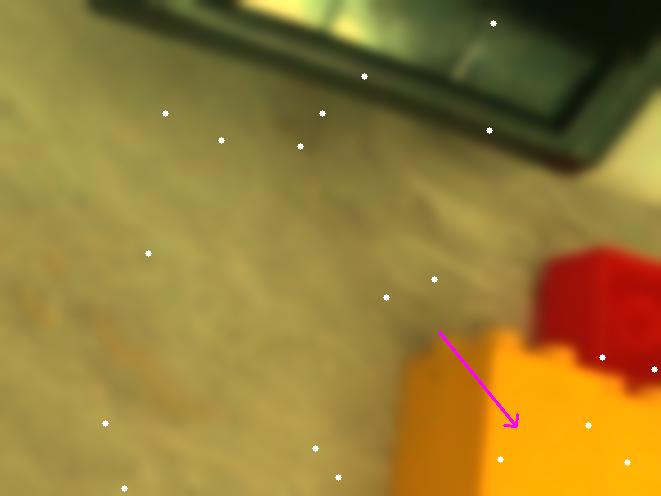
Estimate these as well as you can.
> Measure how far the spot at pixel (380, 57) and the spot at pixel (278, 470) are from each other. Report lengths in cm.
about 8.8 centimeters
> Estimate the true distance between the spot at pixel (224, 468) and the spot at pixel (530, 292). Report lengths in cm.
about 9.7 centimeters
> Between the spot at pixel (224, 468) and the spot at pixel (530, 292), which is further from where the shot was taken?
the spot at pixel (530, 292)
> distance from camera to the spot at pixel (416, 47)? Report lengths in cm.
about 19.6 centimeters
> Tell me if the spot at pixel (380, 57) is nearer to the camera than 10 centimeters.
nope
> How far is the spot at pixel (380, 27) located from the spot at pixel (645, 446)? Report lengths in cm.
about 10.9 centimeters
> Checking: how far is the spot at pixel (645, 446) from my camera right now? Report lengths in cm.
about 21.6 centimeters
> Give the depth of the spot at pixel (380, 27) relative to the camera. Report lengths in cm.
about 19.2 centimeters
